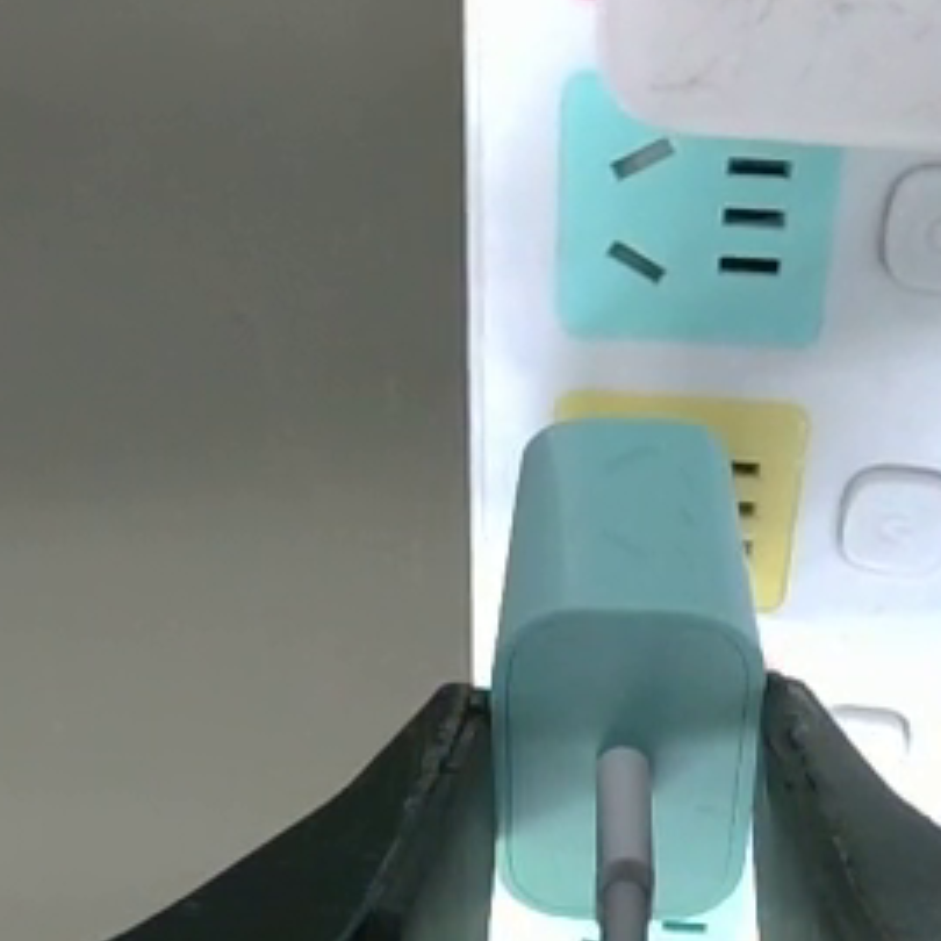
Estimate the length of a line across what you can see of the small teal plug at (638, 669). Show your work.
Physical size ≈ 2.6 cm
Opposite edges: (496, 669), (761, 669)
Apparent size = 761 - 496 = 265 px
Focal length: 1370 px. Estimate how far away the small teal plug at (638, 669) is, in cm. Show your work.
Depth = focal length × physical size / apparent size = 1370 × 2.6 / 265 = 13.4 cm
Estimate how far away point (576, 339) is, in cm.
17.8
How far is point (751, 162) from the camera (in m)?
0.165
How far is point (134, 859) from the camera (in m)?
0.274
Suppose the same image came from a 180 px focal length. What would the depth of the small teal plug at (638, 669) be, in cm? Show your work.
Depth = focal length × physical size / apparent size = 180 × 2.6 / 265 = 1.8 cm
